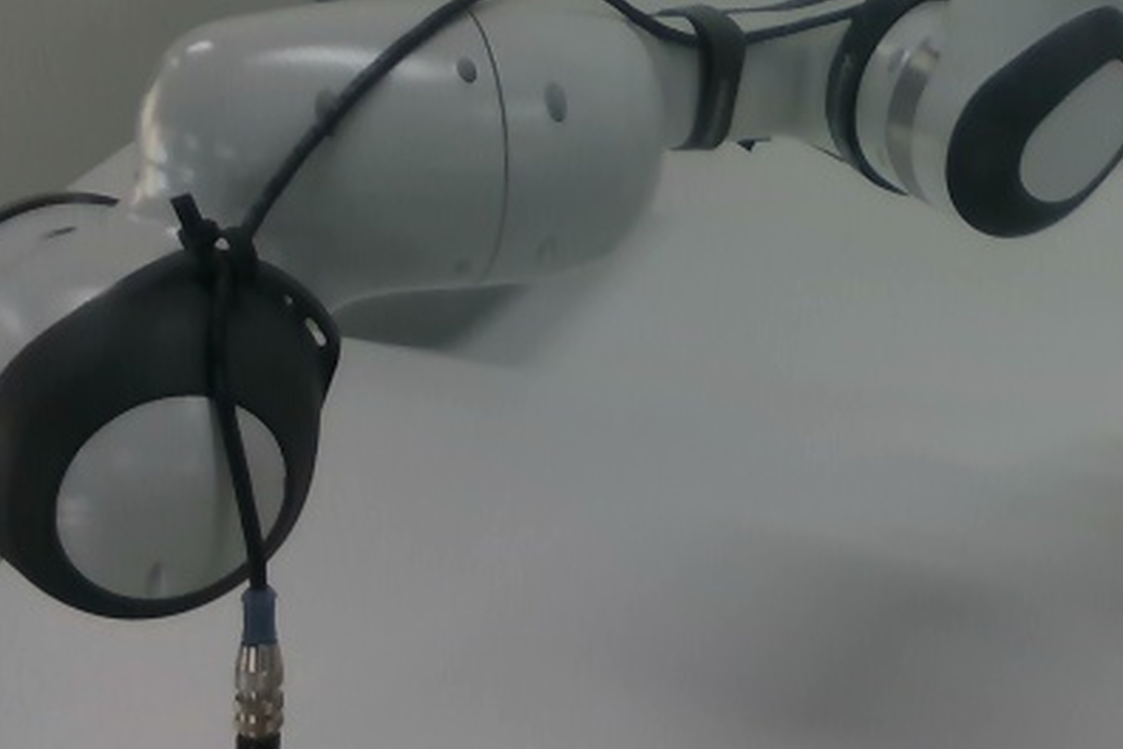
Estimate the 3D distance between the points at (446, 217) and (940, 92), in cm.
23.9
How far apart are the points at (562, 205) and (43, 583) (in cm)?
21.0
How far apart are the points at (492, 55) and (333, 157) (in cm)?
7.0
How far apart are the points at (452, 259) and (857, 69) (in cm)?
24.6
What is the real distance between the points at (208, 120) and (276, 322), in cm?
7.3
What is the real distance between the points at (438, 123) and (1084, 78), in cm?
28.4
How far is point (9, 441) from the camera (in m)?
0.517
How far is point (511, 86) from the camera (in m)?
0.609
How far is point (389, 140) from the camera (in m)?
0.593
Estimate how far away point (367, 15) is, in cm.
61.6
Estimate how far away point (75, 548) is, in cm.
52.1
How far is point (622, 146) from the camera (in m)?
0.633
